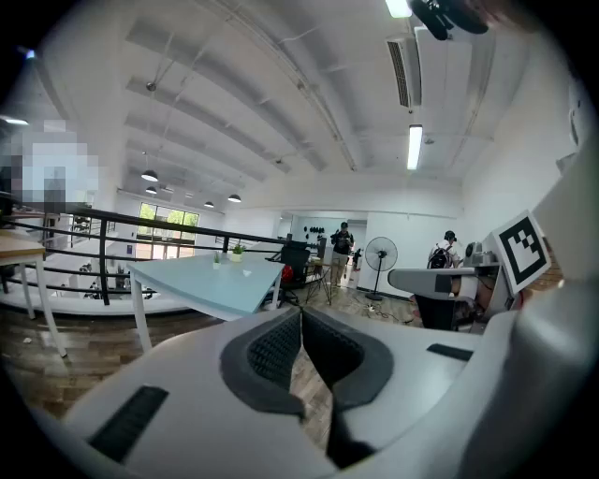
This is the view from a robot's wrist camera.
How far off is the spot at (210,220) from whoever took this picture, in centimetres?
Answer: ~640.7 centimetres
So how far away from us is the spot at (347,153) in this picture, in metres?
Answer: ~3.227 metres
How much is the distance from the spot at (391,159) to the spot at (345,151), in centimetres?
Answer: ~127.9 centimetres
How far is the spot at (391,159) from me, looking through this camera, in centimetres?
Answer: ~306.5 centimetres
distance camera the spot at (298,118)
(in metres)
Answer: ~2.619 metres
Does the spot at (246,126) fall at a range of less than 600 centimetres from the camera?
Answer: yes
